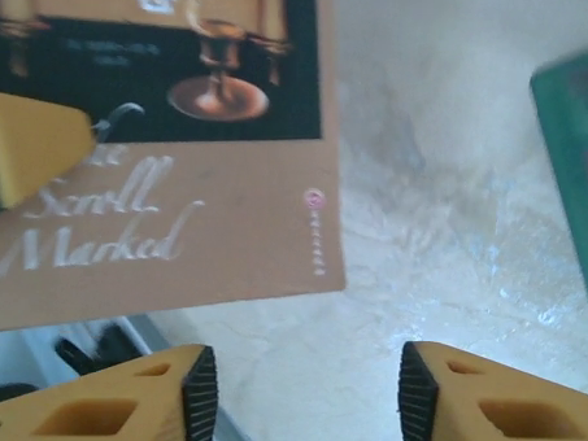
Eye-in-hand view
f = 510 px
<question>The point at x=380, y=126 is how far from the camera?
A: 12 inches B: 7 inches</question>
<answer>A: 12 inches</answer>
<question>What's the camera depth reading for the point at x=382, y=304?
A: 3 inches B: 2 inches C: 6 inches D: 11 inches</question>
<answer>D: 11 inches</answer>
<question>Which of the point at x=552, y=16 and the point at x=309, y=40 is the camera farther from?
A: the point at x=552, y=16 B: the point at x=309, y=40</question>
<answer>A: the point at x=552, y=16</answer>
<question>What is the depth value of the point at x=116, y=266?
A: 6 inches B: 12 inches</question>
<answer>A: 6 inches</answer>
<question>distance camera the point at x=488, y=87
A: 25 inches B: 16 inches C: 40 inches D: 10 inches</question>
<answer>D: 10 inches</answer>
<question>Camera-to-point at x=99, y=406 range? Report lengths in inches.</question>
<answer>3 inches</answer>
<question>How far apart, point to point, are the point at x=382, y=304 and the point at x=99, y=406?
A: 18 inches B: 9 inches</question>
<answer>B: 9 inches</answer>
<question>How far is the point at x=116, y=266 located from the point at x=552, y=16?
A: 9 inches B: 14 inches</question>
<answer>A: 9 inches</answer>
